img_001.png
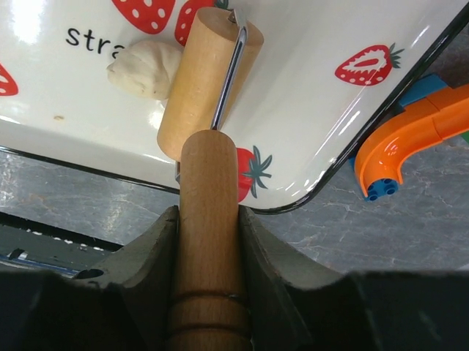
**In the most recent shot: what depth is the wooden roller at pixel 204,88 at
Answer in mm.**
179 mm

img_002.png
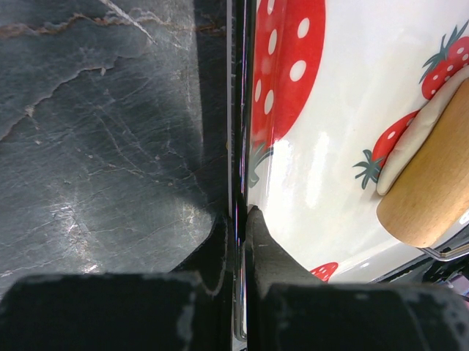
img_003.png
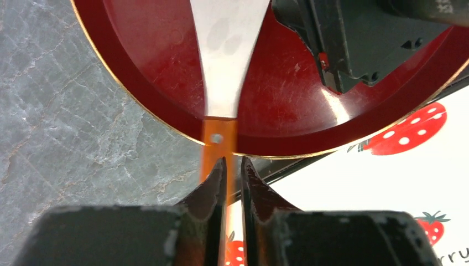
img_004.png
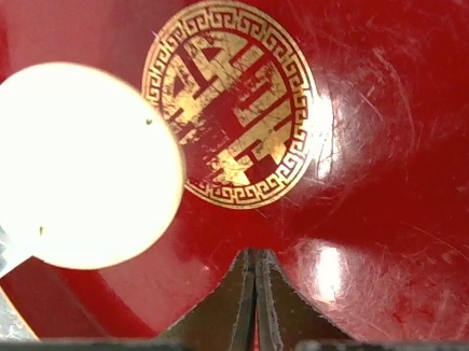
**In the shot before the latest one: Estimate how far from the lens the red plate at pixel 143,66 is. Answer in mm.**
202 mm

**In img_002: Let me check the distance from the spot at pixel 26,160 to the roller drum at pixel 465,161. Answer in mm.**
189 mm

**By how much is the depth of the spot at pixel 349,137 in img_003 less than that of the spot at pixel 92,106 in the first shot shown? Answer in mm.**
48 mm

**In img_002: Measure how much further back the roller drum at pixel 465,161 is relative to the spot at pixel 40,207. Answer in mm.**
48 mm

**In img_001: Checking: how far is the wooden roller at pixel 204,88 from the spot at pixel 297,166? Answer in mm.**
149 mm

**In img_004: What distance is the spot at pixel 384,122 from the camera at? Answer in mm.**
133 mm

